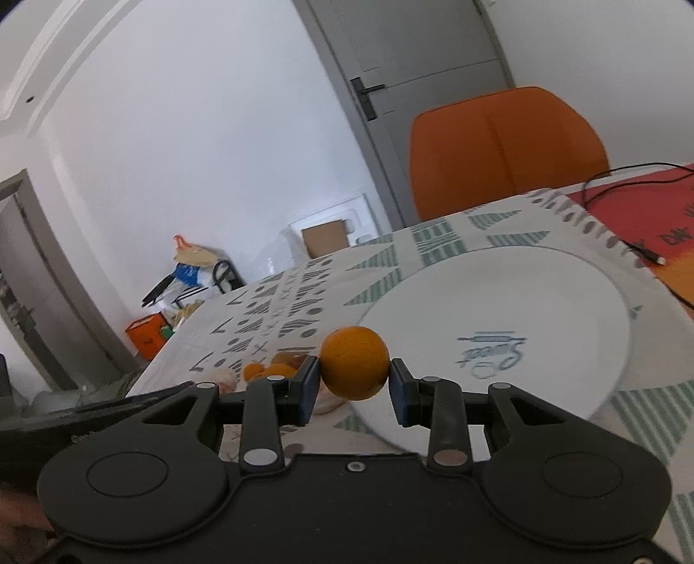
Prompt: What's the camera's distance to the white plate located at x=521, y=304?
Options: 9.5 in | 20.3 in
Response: 9.5 in

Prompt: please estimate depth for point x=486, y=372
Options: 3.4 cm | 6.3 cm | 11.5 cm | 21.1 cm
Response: 21.1 cm

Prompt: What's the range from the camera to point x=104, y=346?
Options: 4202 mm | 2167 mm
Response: 2167 mm

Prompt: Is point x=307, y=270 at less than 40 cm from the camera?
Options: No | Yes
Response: No

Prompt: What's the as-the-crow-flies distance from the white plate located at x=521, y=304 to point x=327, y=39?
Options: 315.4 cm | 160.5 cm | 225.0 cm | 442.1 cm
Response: 160.5 cm

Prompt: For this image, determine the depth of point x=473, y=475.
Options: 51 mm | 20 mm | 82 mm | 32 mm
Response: 51 mm

